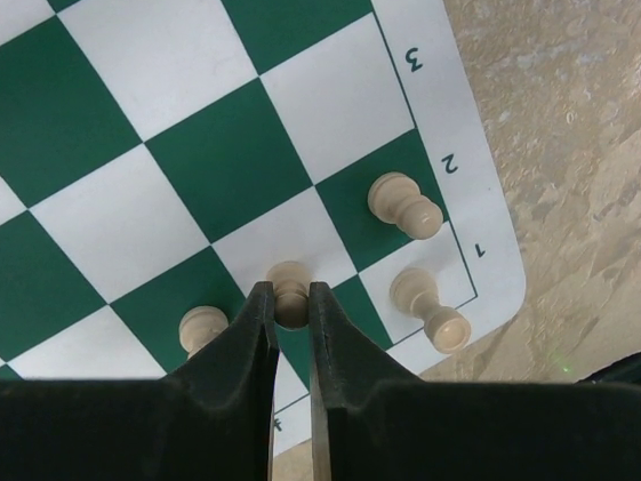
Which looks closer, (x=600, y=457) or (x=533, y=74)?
(x=600, y=457)

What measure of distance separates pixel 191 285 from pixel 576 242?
14.9 centimetres

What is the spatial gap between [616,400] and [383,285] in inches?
5.68

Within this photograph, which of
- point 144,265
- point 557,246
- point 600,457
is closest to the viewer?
point 600,457

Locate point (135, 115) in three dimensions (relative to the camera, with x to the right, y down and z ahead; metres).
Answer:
(-0.050, -0.034, 0.132)

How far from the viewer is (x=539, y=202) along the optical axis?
0.186 m

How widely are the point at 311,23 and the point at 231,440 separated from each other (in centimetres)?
11.8

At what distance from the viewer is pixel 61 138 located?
0.421 feet

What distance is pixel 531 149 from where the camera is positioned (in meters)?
0.176

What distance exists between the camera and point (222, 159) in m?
0.143

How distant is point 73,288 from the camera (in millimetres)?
145

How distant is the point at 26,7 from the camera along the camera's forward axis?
0.115 metres

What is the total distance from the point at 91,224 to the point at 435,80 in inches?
4.37

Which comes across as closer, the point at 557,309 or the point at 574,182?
the point at 574,182

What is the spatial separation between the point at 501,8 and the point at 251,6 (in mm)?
76

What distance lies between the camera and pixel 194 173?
14.3 cm

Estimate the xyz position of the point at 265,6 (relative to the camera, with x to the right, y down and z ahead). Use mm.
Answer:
(-15, -62, 131)

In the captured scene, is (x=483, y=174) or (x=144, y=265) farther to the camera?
(x=483, y=174)

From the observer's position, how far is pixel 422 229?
0.143m

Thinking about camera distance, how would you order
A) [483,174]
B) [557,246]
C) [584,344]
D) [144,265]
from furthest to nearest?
[584,344] → [557,246] → [483,174] → [144,265]

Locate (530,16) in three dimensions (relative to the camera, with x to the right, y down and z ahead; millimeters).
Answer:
(65, -69, 156)

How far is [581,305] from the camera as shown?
0.706 ft

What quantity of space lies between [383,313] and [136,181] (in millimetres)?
98
